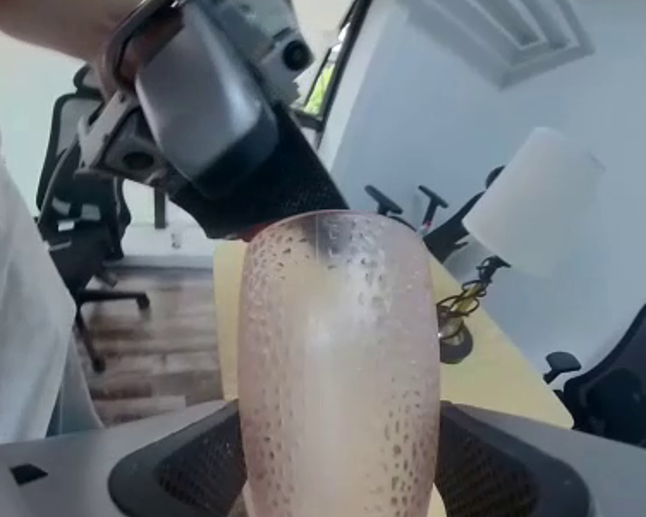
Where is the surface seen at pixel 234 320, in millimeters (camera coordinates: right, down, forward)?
(-129, 89, 362)

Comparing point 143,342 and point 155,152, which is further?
point 143,342

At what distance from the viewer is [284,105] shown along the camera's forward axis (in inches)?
5.30

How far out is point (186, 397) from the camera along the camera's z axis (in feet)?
2.82

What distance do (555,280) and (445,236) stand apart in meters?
0.70

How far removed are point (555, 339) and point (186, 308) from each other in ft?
6.33

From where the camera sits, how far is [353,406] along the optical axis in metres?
0.06

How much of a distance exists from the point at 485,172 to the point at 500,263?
156.8 centimetres

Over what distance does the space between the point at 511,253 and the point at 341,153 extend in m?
1.27

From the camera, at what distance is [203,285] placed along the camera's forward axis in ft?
4.43

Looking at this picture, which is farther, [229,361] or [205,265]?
[205,265]

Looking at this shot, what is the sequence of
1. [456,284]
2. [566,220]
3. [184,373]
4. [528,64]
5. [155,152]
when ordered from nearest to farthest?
[155,152], [566,220], [456,284], [184,373], [528,64]

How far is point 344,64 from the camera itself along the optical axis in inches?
52.83

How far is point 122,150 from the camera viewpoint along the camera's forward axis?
0.377ft

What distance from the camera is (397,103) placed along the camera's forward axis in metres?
1.33

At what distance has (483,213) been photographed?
0.32 metres

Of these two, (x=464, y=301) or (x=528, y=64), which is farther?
(x=528, y=64)

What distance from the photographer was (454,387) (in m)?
0.36

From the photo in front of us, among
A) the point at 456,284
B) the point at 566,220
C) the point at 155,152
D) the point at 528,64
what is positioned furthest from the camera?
the point at 528,64

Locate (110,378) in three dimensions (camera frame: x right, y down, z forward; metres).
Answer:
(-0.847, 0.458, 0.814)

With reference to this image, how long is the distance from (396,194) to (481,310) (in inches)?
49.83

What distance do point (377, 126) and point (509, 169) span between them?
1.25 metres

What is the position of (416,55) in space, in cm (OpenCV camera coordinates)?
(49.4, -112.2, 118.9)
